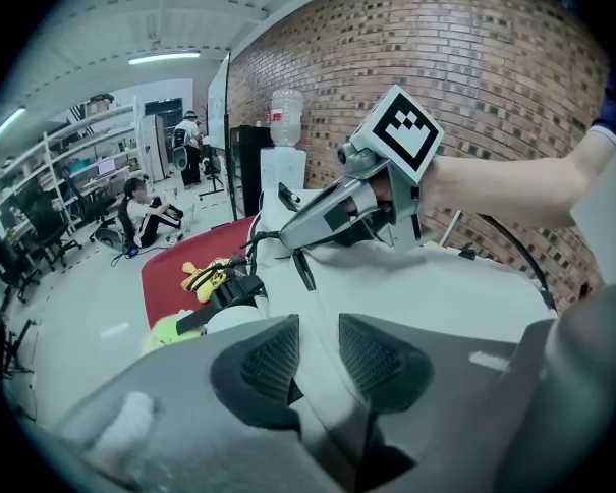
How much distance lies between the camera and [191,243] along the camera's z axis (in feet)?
0.949

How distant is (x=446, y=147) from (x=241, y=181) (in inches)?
69.36

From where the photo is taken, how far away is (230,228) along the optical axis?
0.342 metres

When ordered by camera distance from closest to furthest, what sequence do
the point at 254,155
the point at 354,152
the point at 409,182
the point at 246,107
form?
the point at 409,182, the point at 354,152, the point at 254,155, the point at 246,107

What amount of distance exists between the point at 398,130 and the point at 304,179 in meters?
1.440

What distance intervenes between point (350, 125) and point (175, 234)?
1894mm

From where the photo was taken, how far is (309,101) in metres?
1.002

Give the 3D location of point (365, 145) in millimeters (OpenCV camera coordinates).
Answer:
(51, -92, 118)

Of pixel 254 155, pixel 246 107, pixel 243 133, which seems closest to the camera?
pixel 243 133

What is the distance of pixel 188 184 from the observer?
2.704 meters

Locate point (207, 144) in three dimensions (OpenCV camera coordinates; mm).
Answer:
(-1460, -1443, 1728)

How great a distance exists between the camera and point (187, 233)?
1.504 m

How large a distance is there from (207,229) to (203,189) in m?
1.626

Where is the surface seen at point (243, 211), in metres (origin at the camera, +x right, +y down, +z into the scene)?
(-0.780, -0.422, 1.767)

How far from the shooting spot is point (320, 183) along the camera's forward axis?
130.4cm

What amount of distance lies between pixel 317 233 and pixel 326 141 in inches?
49.31

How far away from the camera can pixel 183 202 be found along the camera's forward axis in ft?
6.987

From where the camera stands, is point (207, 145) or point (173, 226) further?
point (207, 145)

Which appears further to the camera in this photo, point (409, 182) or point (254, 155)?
point (254, 155)

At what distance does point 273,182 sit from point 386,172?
118.0cm

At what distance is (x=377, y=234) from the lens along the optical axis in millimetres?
162

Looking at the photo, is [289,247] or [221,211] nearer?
[289,247]

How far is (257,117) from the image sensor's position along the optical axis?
1.605m
